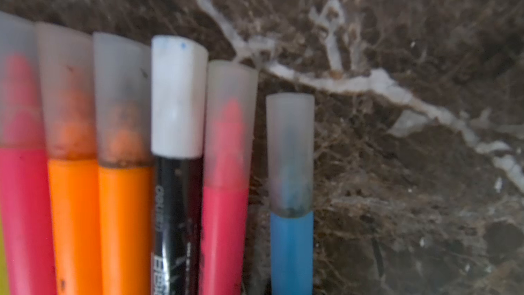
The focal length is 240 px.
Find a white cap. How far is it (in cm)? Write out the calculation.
Pixel: (177, 96)
Edges: (151, 97), (205, 97)
Apparent size = 205 - 151 = 54 px
Actual size ≈ 1.6 cm
Depth = focal length * actual size / apparent size = 240 * 1.6 / 54 = 7.1 cm
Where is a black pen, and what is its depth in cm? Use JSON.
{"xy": [176, 242], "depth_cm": 7.7}
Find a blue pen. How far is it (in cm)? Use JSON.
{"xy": [292, 256], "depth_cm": 7.7}
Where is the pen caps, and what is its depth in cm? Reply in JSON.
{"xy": [67, 89], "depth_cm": 6.9}
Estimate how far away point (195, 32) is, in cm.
7.7
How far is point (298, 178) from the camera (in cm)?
7.4
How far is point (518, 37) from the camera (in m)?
0.078
